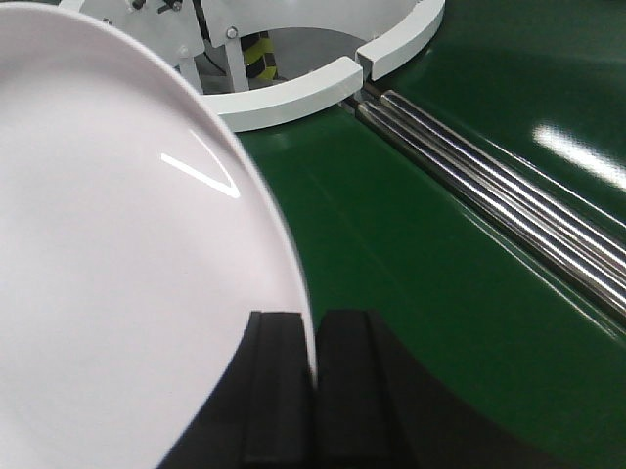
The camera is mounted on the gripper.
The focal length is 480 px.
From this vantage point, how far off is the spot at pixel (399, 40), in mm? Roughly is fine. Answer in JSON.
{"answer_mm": 671}
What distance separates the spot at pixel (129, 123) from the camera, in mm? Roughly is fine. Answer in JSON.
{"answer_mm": 143}
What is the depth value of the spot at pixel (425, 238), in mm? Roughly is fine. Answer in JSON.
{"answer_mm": 508}
